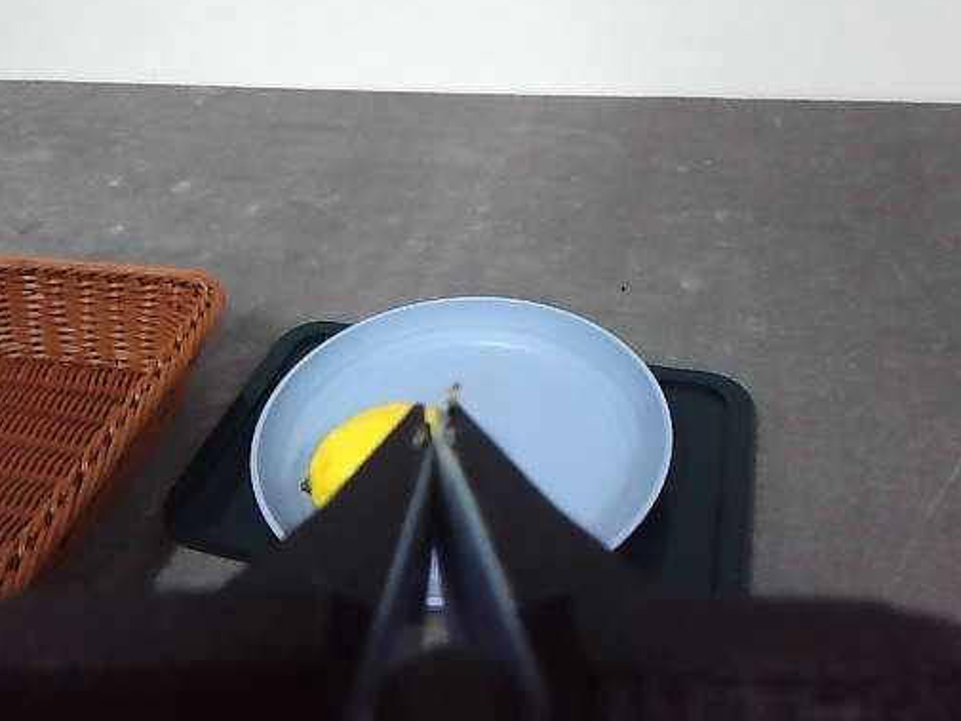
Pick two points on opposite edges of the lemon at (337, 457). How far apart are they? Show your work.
Real size ≈ 5.0 cm
Opposite edges: (308, 489), (386, 404)
Size in the image = sqrt((386 - 308)^2 + (489 - 404)^2) = 115 px
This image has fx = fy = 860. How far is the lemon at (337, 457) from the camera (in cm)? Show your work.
Depth = focal length * real size / size in the image = 860 * 5.0 / 115 = 37.4 cm
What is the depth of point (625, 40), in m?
0.75
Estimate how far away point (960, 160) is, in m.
0.62
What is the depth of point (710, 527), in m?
0.38
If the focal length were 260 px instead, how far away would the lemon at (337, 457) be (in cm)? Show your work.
Depth = focal length * real size / size in the image = 260 * 5.0 / 115 = 11.3 cm
